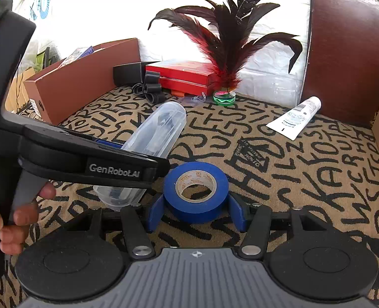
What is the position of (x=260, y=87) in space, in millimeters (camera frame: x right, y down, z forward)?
(134, -126, 320)

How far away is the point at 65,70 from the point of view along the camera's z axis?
277 mm

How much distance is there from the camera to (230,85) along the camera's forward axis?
0.921 feet

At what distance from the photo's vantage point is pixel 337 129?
0.225 meters

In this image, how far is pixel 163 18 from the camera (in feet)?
0.760

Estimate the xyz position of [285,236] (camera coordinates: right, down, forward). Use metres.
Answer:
(0.078, 0.069, 0.128)

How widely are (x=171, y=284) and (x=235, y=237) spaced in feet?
0.350

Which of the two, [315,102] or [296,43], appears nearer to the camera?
[296,43]

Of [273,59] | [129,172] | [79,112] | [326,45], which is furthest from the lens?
[79,112]

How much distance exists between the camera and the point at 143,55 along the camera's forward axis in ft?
1.421

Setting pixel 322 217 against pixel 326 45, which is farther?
pixel 326 45

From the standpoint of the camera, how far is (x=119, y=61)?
1.266 ft

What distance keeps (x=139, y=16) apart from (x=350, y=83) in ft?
1.589

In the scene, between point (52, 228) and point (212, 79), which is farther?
point (212, 79)

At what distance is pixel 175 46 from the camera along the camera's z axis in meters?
0.376

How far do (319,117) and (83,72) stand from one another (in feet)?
1.515

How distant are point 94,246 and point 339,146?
0.283 m

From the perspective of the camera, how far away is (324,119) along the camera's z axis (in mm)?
252

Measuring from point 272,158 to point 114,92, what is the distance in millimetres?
353

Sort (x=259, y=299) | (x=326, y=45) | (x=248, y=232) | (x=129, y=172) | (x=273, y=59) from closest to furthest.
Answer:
(x=259, y=299)
(x=248, y=232)
(x=129, y=172)
(x=326, y=45)
(x=273, y=59)

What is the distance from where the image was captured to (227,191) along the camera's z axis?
0.432 feet

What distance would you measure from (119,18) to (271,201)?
1.800ft

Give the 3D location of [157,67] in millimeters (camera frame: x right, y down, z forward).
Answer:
(-62, -162, 320)
